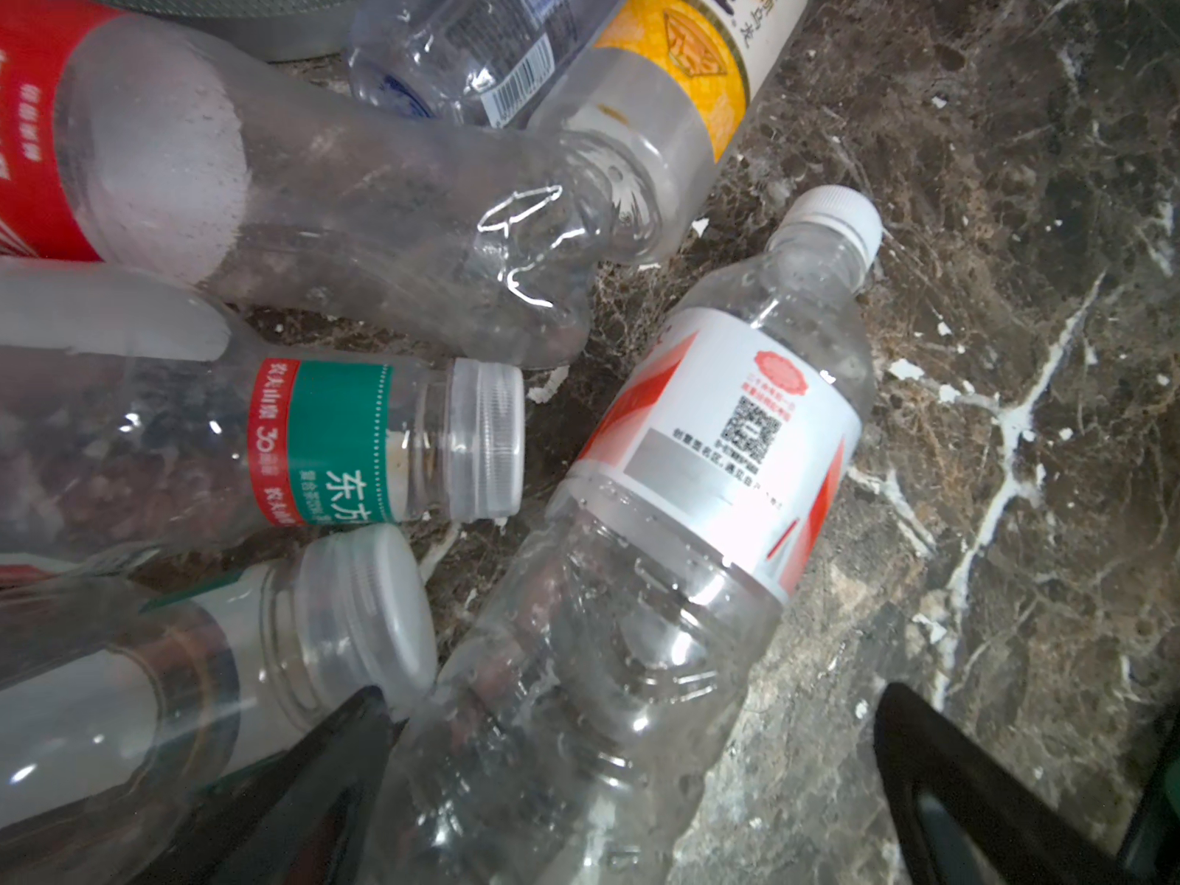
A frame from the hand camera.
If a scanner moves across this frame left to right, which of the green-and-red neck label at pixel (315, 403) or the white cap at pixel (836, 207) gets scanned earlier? the green-and-red neck label
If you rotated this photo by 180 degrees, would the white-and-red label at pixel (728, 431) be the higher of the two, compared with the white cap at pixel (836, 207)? yes
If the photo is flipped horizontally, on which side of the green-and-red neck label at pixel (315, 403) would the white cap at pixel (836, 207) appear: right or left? left
